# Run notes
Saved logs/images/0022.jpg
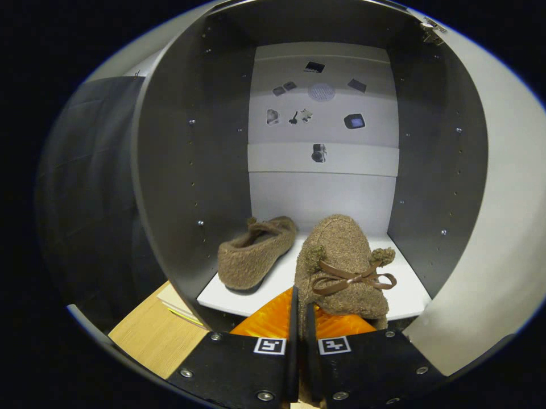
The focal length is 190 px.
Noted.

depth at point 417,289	188 millimeters
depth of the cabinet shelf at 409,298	177 millimeters
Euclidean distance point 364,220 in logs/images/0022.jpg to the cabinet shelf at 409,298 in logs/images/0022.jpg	254 millimeters
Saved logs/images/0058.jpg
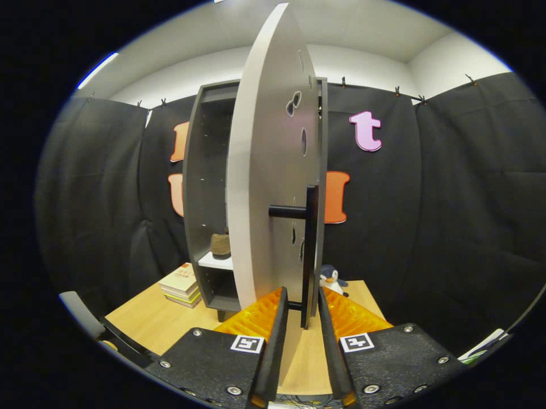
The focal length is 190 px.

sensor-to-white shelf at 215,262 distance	494 millimeters
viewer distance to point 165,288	615 millimeters
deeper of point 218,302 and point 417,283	point 417,283
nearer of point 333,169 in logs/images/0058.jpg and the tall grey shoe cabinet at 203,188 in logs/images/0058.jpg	the tall grey shoe cabinet at 203,188 in logs/images/0058.jpg
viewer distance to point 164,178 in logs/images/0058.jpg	973 millimeters
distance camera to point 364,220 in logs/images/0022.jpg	403 millimeters
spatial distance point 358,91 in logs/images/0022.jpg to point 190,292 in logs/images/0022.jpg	550 millimeters
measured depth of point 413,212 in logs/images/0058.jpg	777 millimeters
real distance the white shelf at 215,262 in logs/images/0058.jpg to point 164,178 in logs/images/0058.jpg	775 millimeters
